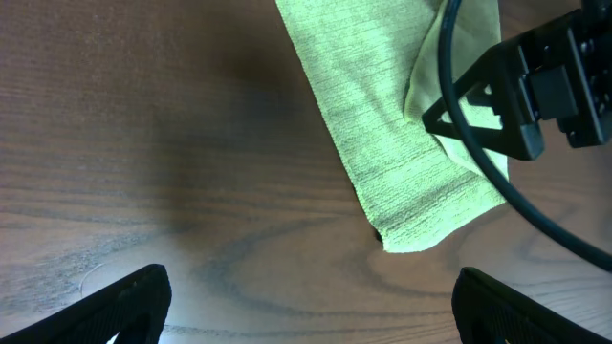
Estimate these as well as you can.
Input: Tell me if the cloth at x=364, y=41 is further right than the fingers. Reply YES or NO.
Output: YES
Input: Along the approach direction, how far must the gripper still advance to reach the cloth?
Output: The fingertips would draw even with the cloth after a forward move of 22.0 cm.
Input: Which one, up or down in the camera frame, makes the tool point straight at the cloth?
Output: Judging by the wrist camera, the tool tip reaches alignment with the cloth by moving up.
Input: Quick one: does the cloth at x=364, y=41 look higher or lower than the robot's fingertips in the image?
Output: The cloth at x=364, y=41 is higher in the image.
